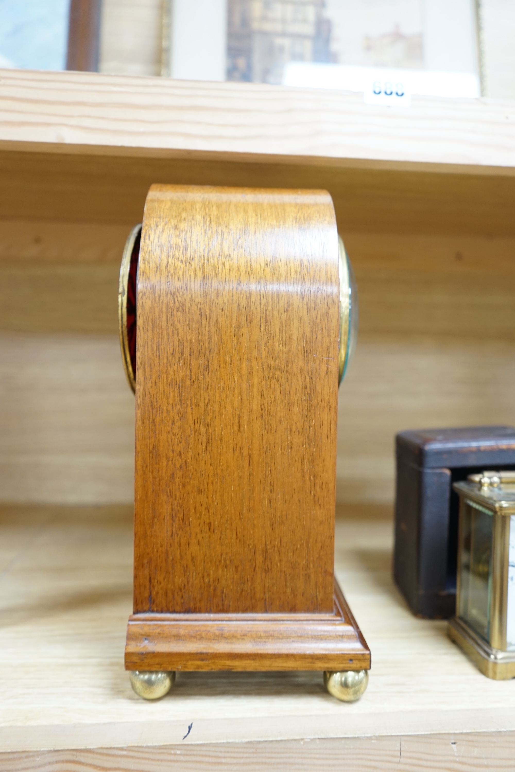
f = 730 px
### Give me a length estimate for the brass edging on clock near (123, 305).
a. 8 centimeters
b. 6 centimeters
a

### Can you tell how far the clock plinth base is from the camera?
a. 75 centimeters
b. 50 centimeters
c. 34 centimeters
c

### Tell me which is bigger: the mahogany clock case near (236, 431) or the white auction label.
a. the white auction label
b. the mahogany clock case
b

